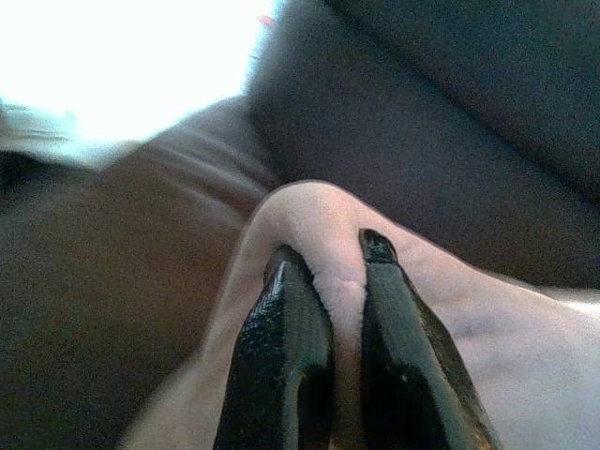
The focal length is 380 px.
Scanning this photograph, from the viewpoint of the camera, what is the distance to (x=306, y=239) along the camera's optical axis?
0.08m

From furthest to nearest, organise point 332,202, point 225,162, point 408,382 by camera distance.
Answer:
point 225,162 > point 332,202 > point 408,382

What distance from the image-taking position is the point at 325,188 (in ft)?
0.30

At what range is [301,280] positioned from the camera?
71 mm

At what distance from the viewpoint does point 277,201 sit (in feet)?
0.30

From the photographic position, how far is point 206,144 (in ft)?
1.53

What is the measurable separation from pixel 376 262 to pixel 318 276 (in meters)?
0.01

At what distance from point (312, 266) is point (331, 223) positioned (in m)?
0.01

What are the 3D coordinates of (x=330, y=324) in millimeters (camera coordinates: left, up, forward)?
(-5, -17, 65)

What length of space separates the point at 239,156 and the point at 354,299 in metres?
0.45

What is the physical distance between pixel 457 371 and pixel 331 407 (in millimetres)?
21

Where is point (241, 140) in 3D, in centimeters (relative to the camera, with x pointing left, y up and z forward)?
(7.8, 11.2, 49.8)

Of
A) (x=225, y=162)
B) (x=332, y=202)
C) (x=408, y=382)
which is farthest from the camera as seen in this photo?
(x=225, y=162)

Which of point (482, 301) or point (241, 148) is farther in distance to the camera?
point (241, 148)

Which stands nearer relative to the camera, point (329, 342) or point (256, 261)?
point (329, 342)

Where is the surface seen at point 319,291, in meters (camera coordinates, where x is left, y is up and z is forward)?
(-0.003, -0.012, 0.069)

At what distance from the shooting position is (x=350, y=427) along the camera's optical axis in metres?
0.07

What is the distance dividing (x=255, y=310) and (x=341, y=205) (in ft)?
0.11

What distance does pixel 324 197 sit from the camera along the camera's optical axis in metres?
0.09

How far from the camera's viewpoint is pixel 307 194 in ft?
0.30

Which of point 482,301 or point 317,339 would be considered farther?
point 482,301

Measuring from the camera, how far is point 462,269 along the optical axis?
0.353 ft
